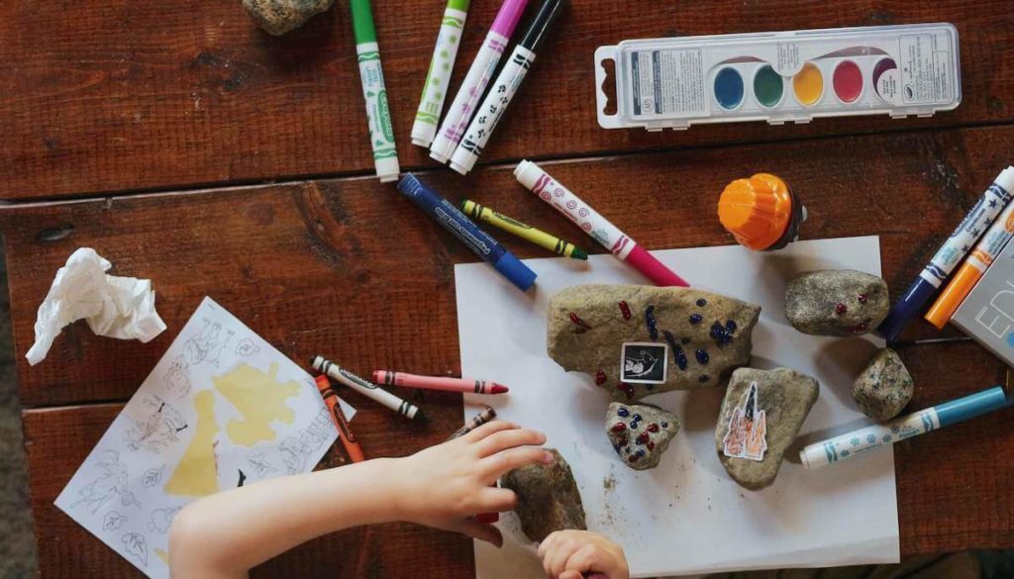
depth of the blue marker with cap at (466,232) - 87.7 centimeters
the large gray rock at (650,324) distance from viewpoint - 86.1 centimeters
the large gray rock at (650,324) / the spot at (111,120) distance - 38.2 centimeters
depth at the watercolor paint set - 87.0 centimeters
the spot at (80,94) camera depth - 89.0 centimeters
depth of the crumpled white tissue - 86.9 centimeters
